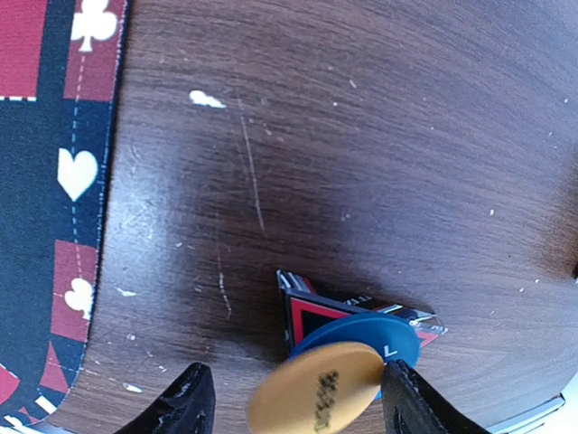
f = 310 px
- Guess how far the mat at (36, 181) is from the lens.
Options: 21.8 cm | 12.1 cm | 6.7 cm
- 6.7 cm
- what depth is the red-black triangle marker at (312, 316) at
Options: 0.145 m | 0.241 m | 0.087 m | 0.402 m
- 0.087 m
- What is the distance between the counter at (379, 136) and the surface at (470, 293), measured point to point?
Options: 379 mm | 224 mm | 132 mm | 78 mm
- 78 mm
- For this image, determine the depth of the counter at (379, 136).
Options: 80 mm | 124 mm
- 80 mm
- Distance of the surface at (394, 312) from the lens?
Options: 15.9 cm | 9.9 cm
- 9.9 cm
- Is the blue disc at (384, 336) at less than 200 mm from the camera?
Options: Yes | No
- Yes
